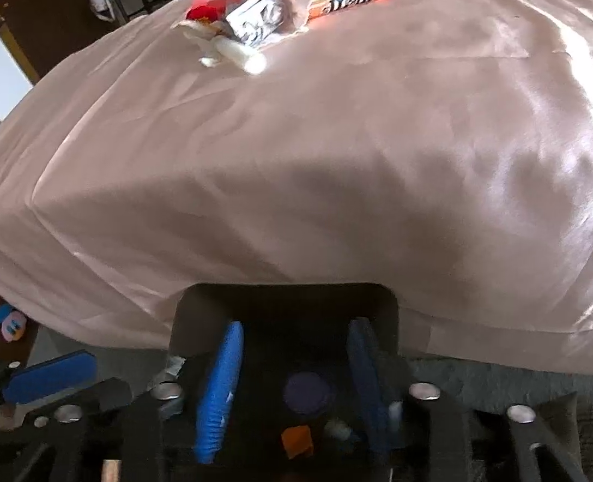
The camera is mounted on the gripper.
Give me the range from the camera to the spot at (x=138, y=6). No need to be exact.

about 62 inches

Which is at a greater distance from the camera, the spot at (x=550, y=217) or the spot at (x=398, y=285)?

the spot at (x=398, y=285)

Estimate the camera's range to the spot at (x=188, y=307). No need to be exact.

about 11 inches

Work out how far the spot at (x=188, y=307) is from the spot at (x=138, y=6). No need to be exact.

about 88 inches

Give me the range from the camera to the spot at (x=499, y=116). No need to be exact.

about 5 inches

How much distance separates the camera from the spot at (x=42, y=336)? No need to be exact.

about 24 inches

I'm wondering how far the spot at (x=550, y=217) is from the spot at (x=499, y=116). No need to be exact.

about 2 inches

